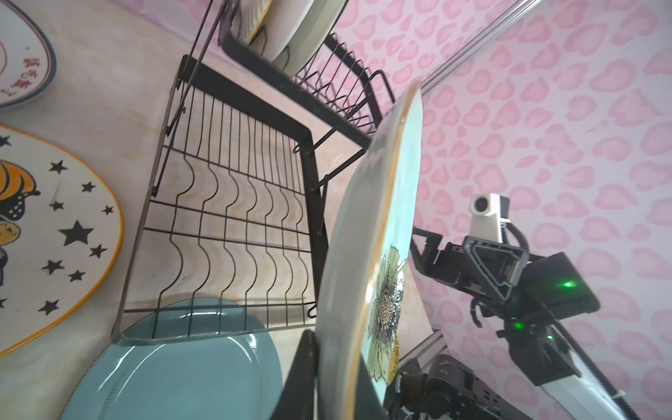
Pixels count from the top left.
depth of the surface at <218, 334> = 29.9 cm
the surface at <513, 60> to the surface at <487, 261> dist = 70.4 cm
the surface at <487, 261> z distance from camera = 29.5 cm
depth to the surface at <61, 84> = 31.2 cm
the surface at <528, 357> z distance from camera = 32.9 cm
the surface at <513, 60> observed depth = 68.8 cm
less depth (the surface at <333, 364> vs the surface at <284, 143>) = the surface at <333, 364>
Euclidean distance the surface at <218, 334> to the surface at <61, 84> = 37.5 cm
